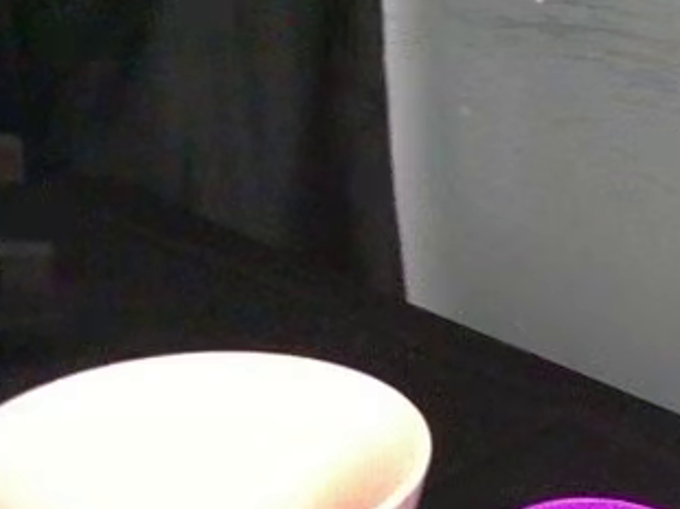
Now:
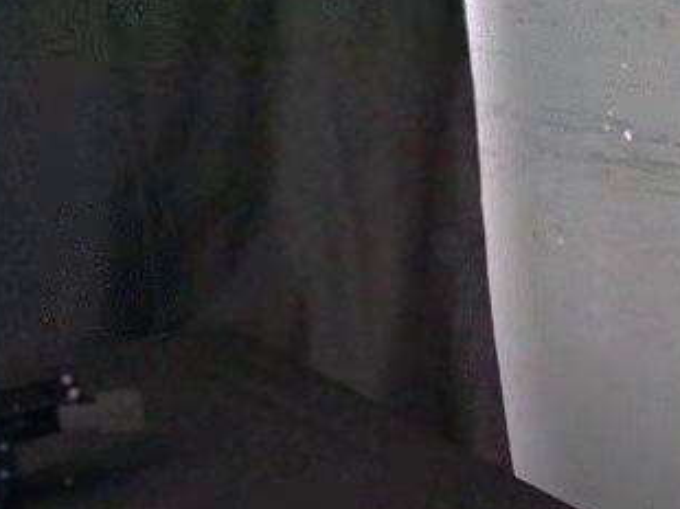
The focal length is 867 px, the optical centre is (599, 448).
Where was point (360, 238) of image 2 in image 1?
[254, 92]
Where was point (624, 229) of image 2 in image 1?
[532, 97]
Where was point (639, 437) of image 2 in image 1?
[542, 317]
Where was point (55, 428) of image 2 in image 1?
out of view
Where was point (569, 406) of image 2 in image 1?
[471, 289]
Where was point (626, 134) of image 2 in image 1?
out of view
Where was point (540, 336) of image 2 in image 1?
[443, 215]
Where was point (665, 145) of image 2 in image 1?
[578, 7]
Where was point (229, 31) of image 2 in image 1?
out of view
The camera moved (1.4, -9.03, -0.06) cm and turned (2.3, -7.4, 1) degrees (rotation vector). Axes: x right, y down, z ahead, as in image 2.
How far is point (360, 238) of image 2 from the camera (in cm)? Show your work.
In image 1: (254, 92)
Lens distortion: small
Corrected for the turn = (254, 92) rotated by (-2.3, 7.4, -1) degrees = (377, 150)
Shift in y = 150 - 238 = -88 px
Pixels from centre = 150 - 448 = -298 px
Depth = (focal length × move down - pixels from centre × move ahead) / shift = (867 × (-9.03) - (-298) × (-0.06)) / (-88) = (-7829.01 - 17.88) / (-88) = -7846.89 / (-88) = 89.2 cm
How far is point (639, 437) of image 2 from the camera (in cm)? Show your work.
In image 1: (542, 317)
Lens distortion: small
Corrected for the turn = (542, 317) rotated by (-2.3, 7.4, -1) degrees = (652, 353)
Shift in y = 353 - 437 = -84 px
Pixels from centre = 353 - 448 = -95 px
Depth = (focal length × move down - pixels from centre × move ahead) / shift = (867 × (-9.03) - (-95) × (-0.06)) / (-84) = (-7829.01 - 5.7) / (-84) = -7834.71 / (-84) = 93.3 cm
